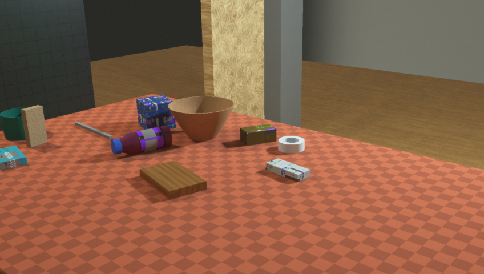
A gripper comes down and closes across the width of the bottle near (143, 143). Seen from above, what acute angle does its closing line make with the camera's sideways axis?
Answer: 57 degrees
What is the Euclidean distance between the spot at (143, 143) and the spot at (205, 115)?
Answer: 14.0 centimeters
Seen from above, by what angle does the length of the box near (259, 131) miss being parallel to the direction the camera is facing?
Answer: 68 degrees
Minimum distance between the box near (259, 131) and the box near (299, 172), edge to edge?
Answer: 12.5 centimeters
